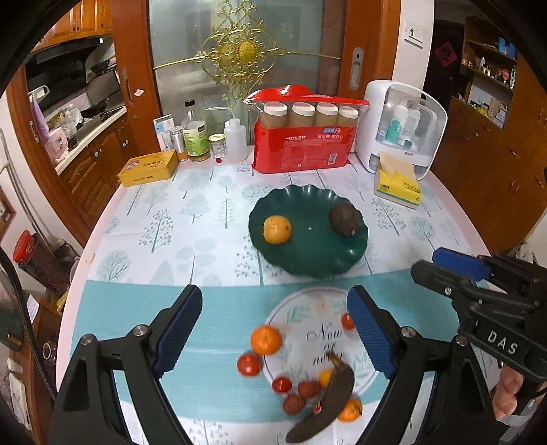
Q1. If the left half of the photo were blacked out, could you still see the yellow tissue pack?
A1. Yes

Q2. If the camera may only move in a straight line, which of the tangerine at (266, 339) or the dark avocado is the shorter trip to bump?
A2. The tangerine

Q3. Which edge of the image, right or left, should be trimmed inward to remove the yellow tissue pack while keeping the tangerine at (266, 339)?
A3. Right

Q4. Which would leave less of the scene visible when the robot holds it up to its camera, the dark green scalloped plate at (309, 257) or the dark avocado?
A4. The dark green scalloped plate

